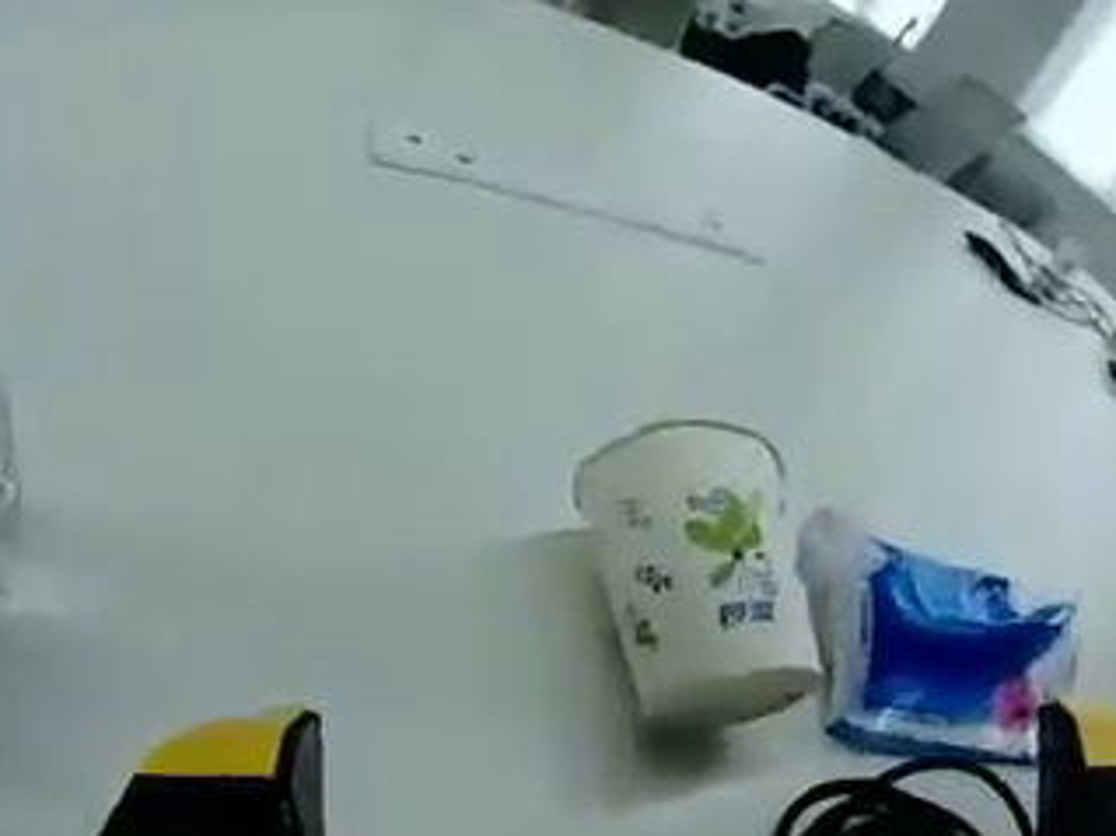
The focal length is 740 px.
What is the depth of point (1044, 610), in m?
0.293
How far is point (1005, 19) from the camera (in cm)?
250.6
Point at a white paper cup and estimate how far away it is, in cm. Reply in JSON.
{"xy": [680, 501], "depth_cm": 21.4}
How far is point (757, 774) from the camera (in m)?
0.219
